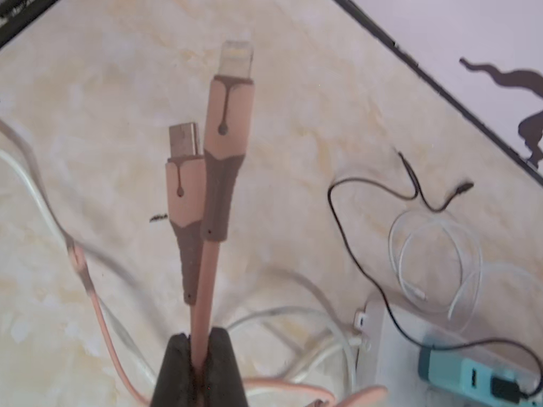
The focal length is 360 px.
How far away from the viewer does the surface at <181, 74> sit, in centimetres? 35.6 centimetres
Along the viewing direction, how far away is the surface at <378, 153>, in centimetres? 45.9 centimetres
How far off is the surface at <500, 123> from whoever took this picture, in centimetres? 58.3 centimetres
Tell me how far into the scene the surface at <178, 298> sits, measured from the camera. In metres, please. 0.319 metres
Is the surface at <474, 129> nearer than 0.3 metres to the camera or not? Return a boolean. false
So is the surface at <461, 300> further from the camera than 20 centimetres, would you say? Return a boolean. true
